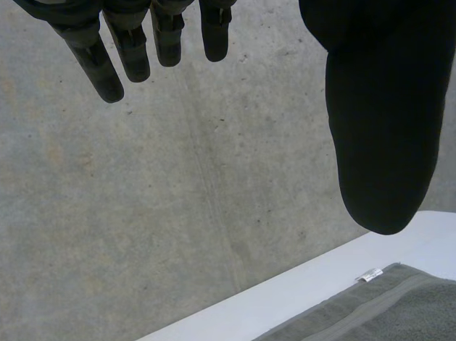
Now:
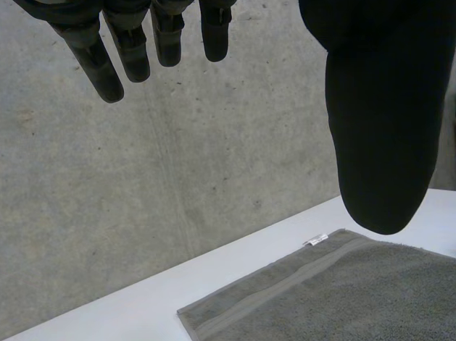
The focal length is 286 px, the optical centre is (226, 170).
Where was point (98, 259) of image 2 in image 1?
[149, 294]
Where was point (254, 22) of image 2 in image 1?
[291, 57]
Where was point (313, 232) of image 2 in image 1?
[365, 266]
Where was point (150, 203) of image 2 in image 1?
[197, 238]
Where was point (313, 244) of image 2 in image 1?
[367, 280]
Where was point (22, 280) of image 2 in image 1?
[80, 315]
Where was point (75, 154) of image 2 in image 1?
[128, 192]
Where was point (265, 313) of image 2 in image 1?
out of view
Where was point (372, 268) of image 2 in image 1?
[441, 311]
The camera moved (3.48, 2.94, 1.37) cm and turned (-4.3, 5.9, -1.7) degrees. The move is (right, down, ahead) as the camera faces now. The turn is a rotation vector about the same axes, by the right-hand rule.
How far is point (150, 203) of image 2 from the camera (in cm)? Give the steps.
Match in image 1: (197, 238)
Lens distortion: small
Without the rotation = (197, 238) rotated by (4.3, -5.9, 1.7) degrees = (166, 215)
Shift in x = 166 - 150 = 16 px
Pixels from centre = 166 - 226 = -60 px
Depth = (focal length × move right - pixels from centre × move ahead) / shift = (286 × 3.48 - (-60) × 1.37) / 16 = (995.28 - (-82.2)) / 16 = 1077.48 / 16 = 67.3 cm
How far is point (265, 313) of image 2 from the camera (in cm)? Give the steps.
Match in image 1: out of view, so can't triangulate
Depth ≈ 42.1 cm
